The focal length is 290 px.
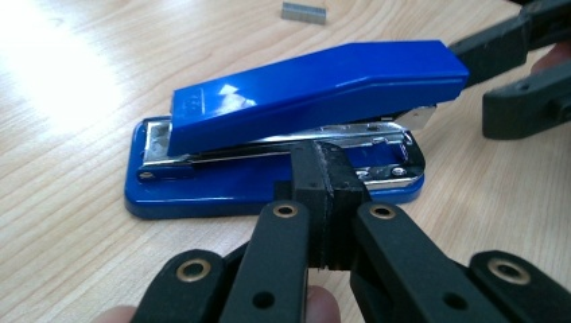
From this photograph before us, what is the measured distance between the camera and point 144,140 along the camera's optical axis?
0.125m

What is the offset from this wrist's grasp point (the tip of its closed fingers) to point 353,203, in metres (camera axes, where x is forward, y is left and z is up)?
(-0.050, -0.005, -0.002)

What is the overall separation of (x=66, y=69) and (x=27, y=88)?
2.2 cm

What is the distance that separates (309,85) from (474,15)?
0.293 metres

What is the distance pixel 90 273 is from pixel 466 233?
155 millimetres

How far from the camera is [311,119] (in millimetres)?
105

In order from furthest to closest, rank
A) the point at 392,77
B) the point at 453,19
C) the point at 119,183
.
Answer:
the point at 453,19 > the point at 119,183 > the point at 392,77

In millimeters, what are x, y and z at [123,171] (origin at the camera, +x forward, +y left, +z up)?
(129, 72, -4)

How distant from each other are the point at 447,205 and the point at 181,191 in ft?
0.406

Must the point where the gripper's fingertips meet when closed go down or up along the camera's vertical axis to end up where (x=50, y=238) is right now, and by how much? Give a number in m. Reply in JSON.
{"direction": "down", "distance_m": 0.021}

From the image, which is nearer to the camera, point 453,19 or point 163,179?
point 163,179

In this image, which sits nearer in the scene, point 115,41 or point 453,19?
point 115,41

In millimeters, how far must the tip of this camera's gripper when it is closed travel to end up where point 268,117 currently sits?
30

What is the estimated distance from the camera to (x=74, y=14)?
0.655ft

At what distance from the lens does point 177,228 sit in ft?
0.383

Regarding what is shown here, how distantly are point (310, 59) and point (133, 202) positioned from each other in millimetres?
86

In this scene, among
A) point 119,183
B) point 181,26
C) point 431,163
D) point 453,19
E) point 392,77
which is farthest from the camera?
point 453,19

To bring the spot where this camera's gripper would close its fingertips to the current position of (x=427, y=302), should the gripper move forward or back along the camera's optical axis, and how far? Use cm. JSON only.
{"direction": "back", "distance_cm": 7.7}

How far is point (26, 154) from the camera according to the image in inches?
5.02

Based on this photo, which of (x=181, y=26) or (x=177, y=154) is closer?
(x=177, y=154)

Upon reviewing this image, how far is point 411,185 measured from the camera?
13.5cm

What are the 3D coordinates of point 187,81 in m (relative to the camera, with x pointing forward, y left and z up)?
(0.172, 0.058, 0.048)

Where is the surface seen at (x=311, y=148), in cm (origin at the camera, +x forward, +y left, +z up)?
(8.5, -0.8, 0.4)

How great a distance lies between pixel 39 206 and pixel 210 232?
0.067 meters

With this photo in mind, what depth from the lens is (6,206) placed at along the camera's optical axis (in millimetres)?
112

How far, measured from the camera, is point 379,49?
0.362ft

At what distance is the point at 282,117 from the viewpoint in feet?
0.337
